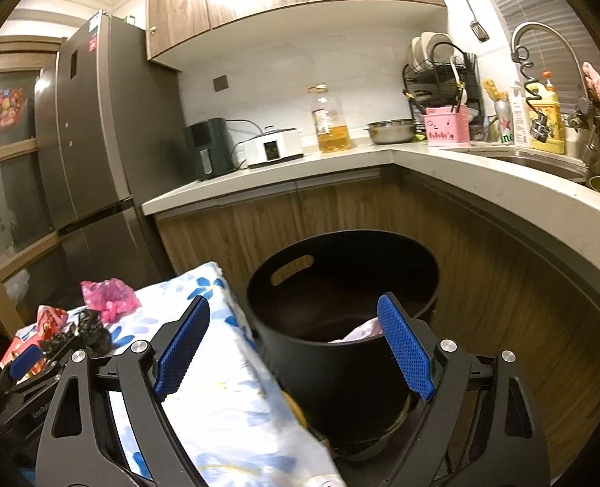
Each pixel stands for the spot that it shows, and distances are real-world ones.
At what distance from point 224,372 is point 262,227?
650 mm

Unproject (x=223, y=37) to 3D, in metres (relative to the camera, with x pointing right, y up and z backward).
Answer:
(-0.378, 1.026, -0.816)

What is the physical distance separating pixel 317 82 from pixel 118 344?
138.9 cm

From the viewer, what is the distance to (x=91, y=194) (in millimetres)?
698

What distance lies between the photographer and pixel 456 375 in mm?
56

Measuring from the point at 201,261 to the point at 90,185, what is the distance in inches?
23.96

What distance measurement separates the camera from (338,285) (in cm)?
39.6

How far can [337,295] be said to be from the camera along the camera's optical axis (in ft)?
1.32

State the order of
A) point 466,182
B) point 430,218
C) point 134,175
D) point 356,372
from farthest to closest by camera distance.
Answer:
point 134,175 > point 430,218 > point 466,182 > point 356,372

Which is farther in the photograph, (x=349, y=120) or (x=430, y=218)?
(x=349, y=120)

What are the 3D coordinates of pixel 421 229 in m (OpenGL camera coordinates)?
(0.360, 0.040, -0.648)

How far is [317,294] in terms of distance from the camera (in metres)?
0.39

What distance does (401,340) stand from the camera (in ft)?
0.29

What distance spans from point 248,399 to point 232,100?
1400 millimetres

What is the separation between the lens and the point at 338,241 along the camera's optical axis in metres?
0.37

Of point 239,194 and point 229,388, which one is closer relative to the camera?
point 229,388

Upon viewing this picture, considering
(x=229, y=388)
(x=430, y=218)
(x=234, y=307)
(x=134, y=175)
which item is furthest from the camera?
(x=134, y=175)

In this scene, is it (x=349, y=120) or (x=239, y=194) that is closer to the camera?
(x=239, y=194)

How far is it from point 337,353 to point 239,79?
56.50 inches

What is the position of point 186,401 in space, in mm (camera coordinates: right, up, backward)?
(-124, -178, -202)

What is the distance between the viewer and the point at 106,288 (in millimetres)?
346

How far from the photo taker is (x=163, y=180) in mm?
998

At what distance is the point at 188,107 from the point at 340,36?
39.36 inches
